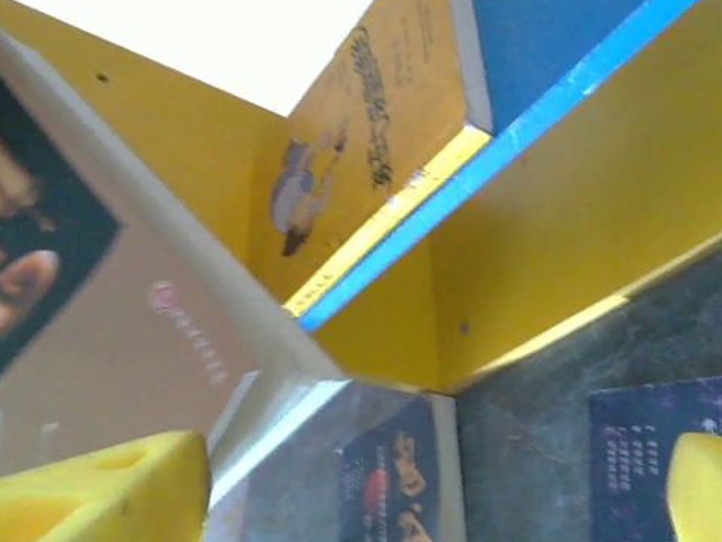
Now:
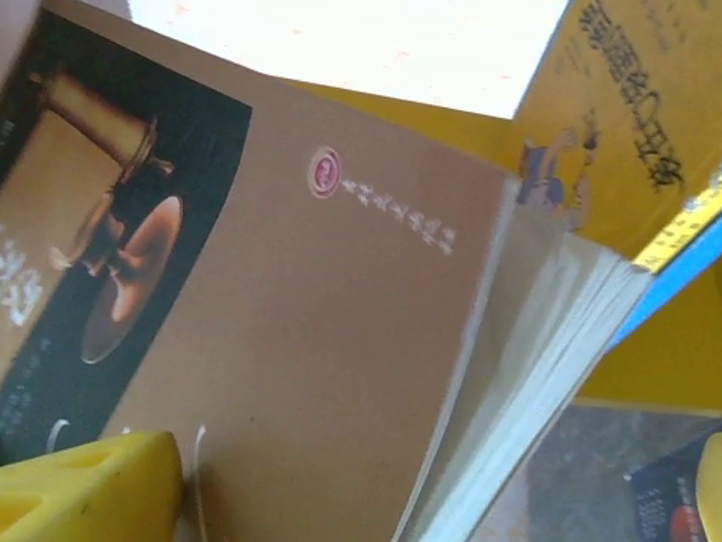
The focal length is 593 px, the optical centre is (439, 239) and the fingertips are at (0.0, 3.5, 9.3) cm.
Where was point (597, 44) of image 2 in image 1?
[359, 69]
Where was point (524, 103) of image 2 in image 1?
[299, 106]
